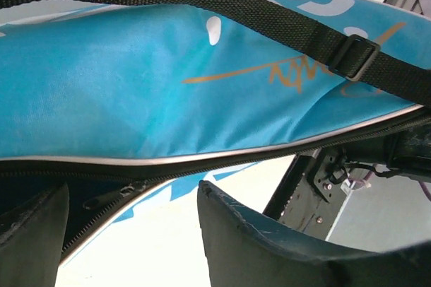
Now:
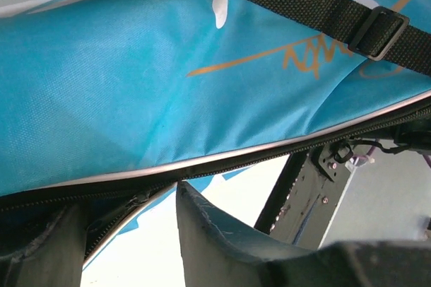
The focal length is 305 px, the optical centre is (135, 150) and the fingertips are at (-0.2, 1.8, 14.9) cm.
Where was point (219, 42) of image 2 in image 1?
[212, 56]
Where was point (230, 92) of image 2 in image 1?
[221, 100]
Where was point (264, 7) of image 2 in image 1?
[253, 29]
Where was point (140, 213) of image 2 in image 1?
[137, 203]
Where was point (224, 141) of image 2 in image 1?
[214, 142]
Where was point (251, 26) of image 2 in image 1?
[242, 45]
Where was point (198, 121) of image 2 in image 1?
[191, 123]
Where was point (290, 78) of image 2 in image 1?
[275, 91]
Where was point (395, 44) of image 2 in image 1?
[369, 67]
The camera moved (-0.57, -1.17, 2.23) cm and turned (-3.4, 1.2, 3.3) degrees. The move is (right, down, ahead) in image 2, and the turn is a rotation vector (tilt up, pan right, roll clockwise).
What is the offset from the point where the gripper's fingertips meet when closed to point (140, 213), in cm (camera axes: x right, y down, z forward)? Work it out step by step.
Match in image 1: (137, 203)
Lens distortion: small
Corrected for the turn = (137, 203) rotated by (3.4, -1.2, -3.3) degrees = (133, 185)
Parallax in y = 185 - 213 = -28 px
Pixels from centre = 185 - 150 = 35 px
Depth = (focal length * move down - pixels from centre * move ahead) / parallax = (305 * (-1.17) - 35 * 2.23) / (-28) = (-356.85 - 78.05) / (-28) = -434.9 / (-28) = 15.5 cm
Right of the camera = (x - centre x) * depth / focal length = (140 - 135) * 15.5 / 305 = 0.3 cm
Down from the camera = (y - centre y) * depth / focal length = (213 - 150) * 15.5 / 305 = 3.2 cm
From the fingertips = (right, down, depth) - fingertips = (0.3, 3.2, 15.5) - (-0.2, 1.8, 14.9) = (0.5, 1.4, 0.6) cm
Is that point where the fingertips would close? maybe
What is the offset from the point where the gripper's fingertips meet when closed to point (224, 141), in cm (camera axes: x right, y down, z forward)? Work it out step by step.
Match in image 1: (214, 142)
Lens distortion: small
Corrected for the turn = (214, 142) rotated by (3.4, -1.2, -3.3) degrees = (206, 120)
Parallax in y = 120 - 141 = -21 px
Pixels from centre = 120 - 150 = -30 px
Depth = (focal length * move down - pixels from centre * move ahead) / parallax = (305 * (-1.17) - (-30) * 2.23) / (-21) = (-356.85 - (-66.9)) / (-21) = -289.95 / (-21) = 13.8 cm
Right of the camera = (x - centre x) * depth / focal length = (224 - 135) * 13.8 / 305 = 4.0 cm
Down from the camera = (y - centre y) * depth / focal length = (141 - 150) * 13.8 / 305 = -0.4 cm
From the fingertips = (right, down, depth) - fingertips = (4.0, -0.4, 13.8) - (-0.2, 1.8, 14.9) = (4.2, -2.2, -1.1) cm
Is that point where the fingertips would close? no
